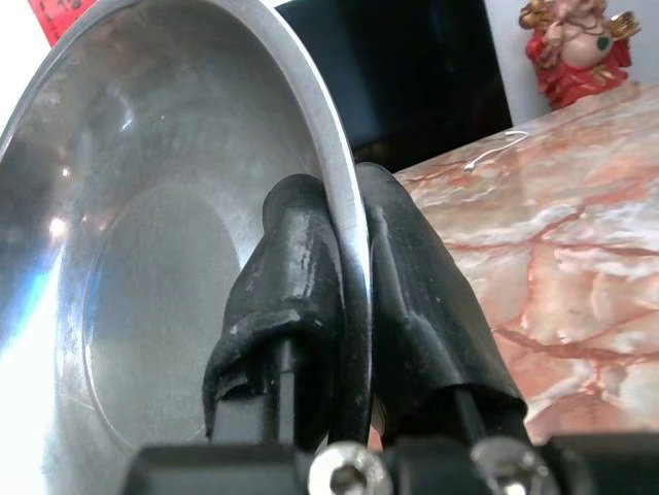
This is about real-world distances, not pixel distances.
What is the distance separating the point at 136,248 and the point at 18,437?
85 millimetres

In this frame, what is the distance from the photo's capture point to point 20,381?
16.4 centimetres

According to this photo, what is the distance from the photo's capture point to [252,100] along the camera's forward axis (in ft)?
0.40

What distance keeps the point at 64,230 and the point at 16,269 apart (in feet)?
0.08

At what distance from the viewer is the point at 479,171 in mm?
696

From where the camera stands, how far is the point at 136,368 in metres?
0.15

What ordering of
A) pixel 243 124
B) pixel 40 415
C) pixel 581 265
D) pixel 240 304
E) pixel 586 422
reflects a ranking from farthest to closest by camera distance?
pixel 581 265
pixel 586 422
pixel 40 415
pixel 243 124
pixel 240 304

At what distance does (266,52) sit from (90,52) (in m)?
0.10

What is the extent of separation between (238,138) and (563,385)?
0.23m

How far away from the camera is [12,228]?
0.559 feet

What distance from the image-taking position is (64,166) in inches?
6.79

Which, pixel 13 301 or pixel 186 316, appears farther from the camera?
pixel 13 301

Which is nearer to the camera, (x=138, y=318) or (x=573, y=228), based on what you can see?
(x=138, y=318)

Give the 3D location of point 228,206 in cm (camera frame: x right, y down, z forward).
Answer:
(-3.2, -1.0, 13.2)

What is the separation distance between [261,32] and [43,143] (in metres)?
0.13

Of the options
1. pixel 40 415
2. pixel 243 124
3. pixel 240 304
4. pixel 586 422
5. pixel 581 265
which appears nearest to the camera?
pixel 240 304

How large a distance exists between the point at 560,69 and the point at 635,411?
3.936 ft

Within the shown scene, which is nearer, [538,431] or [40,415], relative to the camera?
[40,415]

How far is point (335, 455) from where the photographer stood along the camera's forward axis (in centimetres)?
5.5

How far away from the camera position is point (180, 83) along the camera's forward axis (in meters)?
0.14

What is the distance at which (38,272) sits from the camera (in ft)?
0.57

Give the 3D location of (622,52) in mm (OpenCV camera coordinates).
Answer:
(788, -501, 1108)

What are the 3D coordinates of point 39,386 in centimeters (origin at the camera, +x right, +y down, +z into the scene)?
(-11.6, 5.9, 16.4)
